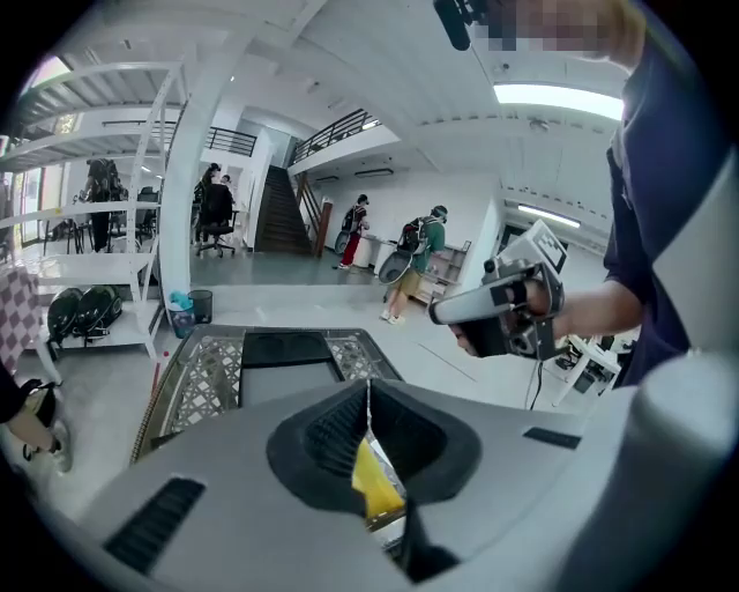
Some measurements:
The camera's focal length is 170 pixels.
* **depth reading for the spot at [340, 330]:** 0.66 metres
* **more distant: the spot at [356, 177] or the spot at [224, 338]:** the spot at [356, 177]
* **closer to viewer the spot at [439, 276] vs the spot at [290, 346]:** the spot at [290, 346]
* **the spot at [326, 302] camera depth:** 2.34 metres
* **measured depth of the spot at [437, 139]:** 2.05 metres
